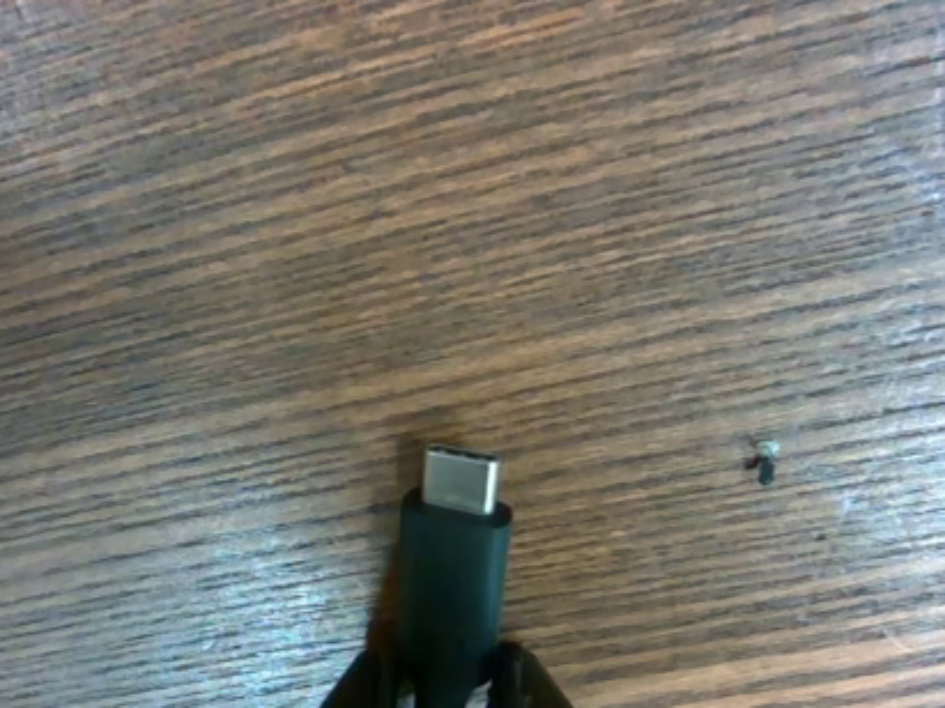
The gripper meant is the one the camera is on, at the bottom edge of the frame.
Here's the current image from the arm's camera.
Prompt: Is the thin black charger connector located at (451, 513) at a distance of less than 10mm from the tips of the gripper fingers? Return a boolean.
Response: false

